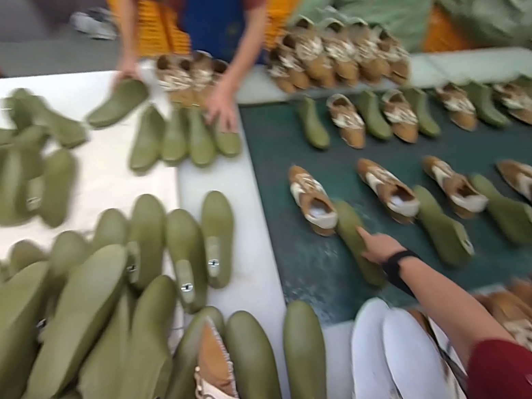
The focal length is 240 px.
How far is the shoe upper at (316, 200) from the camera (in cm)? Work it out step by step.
Endpoints: (292, 166), (333, 234)
True size ≈ 23.8 cm
Size in the image = √((333 − 292)² + (234 − 166)²) = 79 px
Depth = focal length × true size / size in the image = 240 × 23.8 / 79 = 72.3 cm
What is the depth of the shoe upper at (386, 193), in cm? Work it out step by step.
Endpoints: (361, 158), (412, 222)
True size ≈ 26.0 cm
Size in the image = √((412 − 361)² + (222 − 158)²) = 82 px
Depth = focal length × true size / size in the image = 240 × 26.0 / 82 = 76.1 cm
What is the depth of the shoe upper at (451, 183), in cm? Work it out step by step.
Endpoints: (422, 158), (479, 213)
True size ≈ 26.0 cm
Size in the image = √((479 − 422)² + (213 − 158)²) = 79 px
Depth = focal length × true size / size in the image = 240 × 26.0 / 79 = 79.0 cm
